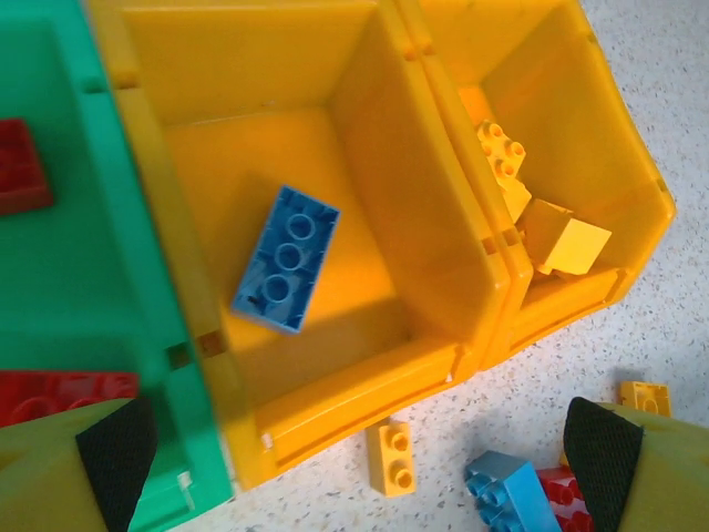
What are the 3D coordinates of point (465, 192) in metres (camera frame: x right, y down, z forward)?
(0.045, -0.030, 0.176)

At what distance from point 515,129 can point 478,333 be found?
16.1 centimetres

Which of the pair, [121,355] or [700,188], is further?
[700,188]

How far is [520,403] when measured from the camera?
0.255 metres

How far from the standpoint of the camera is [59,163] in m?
0.191

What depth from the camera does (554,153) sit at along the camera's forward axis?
0.265 m

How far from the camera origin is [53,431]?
0.073 m

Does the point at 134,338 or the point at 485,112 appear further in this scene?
the point at 485,112

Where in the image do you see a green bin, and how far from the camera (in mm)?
[68,276], 185 mm

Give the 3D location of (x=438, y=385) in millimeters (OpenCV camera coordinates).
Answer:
(39, 56, 203)

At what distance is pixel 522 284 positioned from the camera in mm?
176

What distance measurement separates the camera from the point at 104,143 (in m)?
0.131

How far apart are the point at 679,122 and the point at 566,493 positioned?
13.47 inches

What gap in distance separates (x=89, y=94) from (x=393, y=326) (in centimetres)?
16.9

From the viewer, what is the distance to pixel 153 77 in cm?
17.1

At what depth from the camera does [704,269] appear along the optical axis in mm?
344

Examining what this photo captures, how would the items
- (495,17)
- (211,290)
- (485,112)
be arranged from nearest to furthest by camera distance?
(211,290) → (495,17) → (485,112)

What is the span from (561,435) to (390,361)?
0.141 metres
